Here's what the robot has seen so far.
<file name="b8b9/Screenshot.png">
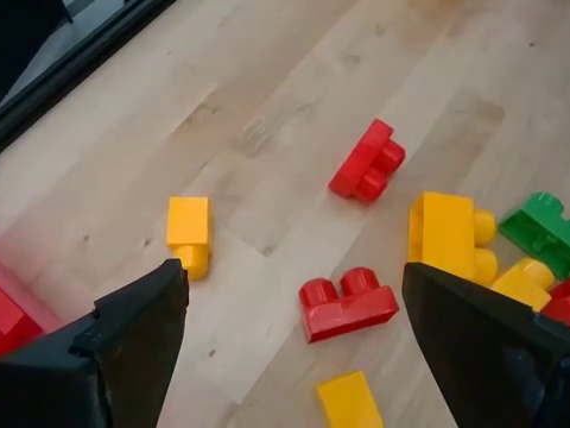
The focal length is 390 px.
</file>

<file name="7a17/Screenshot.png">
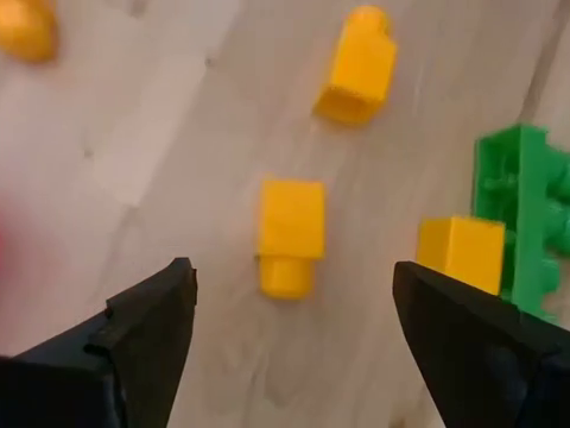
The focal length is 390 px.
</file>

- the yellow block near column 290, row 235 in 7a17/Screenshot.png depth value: 194 millimeters
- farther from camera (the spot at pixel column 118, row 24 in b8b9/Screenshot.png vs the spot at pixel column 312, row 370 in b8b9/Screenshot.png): The spot at pixel column 118, row 24 in b8b9/Screenshot.png
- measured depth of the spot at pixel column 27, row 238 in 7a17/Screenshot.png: 194 millimeters
